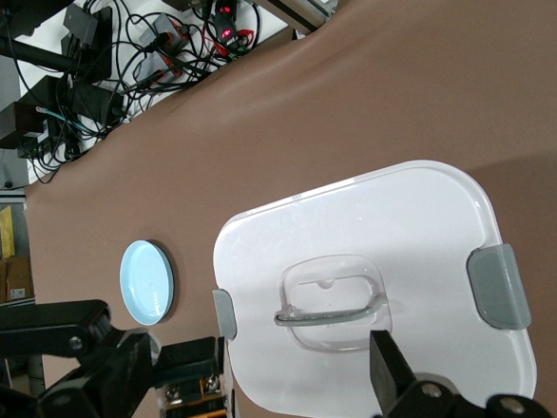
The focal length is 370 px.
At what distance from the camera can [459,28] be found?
0.437 m

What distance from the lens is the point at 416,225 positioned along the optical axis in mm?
322

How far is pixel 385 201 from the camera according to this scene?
337 millimetres

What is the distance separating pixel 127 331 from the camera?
0.595ft

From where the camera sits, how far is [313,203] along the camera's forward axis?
15.11 inches

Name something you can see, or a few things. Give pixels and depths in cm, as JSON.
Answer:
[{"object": "switch", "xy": [196, 404], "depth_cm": 17.1}, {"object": "white box", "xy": [407, 230], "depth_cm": 32.7}]

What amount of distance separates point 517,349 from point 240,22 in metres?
0.638

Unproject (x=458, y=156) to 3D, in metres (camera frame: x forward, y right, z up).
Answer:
(0.442, 0.220, 0.065)

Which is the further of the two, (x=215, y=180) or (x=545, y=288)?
(x=215, y=180)

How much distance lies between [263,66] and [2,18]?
643 millimetres

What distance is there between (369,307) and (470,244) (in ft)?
0.339

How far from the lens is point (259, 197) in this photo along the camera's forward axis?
2.074 feet

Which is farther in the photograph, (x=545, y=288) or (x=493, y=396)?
(x=545, y=288)

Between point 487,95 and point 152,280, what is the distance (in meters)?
0.715

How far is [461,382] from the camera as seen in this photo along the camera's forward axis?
0.305 meters

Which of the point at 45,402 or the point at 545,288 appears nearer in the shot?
the point at 45,402

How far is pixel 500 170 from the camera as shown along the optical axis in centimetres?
41.6

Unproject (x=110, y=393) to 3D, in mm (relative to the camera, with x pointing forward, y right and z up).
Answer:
(117, -53, -58)
